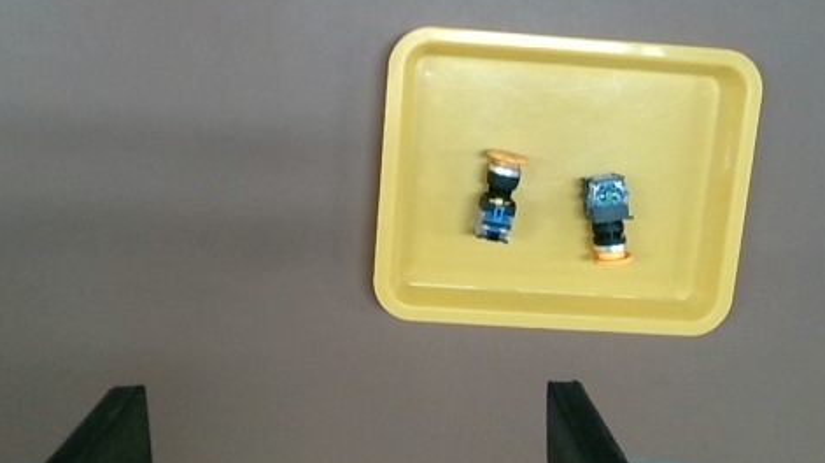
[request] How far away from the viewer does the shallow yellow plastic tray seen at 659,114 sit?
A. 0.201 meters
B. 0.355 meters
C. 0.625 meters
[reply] C
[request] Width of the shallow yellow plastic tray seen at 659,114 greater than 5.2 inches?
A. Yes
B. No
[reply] A
